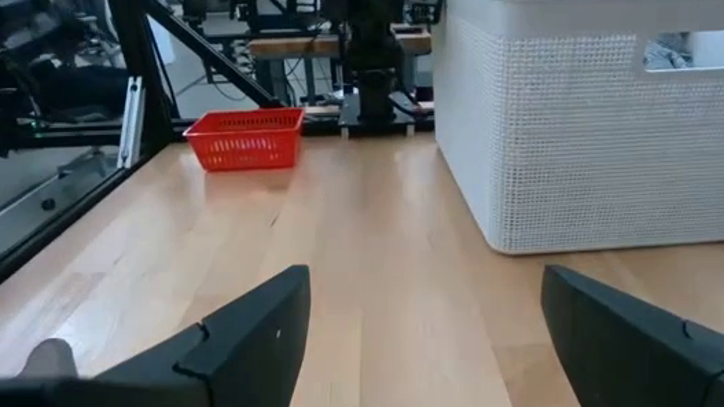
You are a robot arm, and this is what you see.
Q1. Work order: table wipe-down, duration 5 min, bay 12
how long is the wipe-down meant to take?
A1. 5 min

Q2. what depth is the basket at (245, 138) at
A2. 60.3 cm

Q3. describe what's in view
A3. A light wooden tabletop with a red slotted basket at the far left and a large white textured basket on the right. Two dark gripper fingers come in from the bottom corners. Behind the table there's a black frame and some dark equipment with cables.

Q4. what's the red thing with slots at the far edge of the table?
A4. a plastic basket

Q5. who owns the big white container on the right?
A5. can't tell from the photo

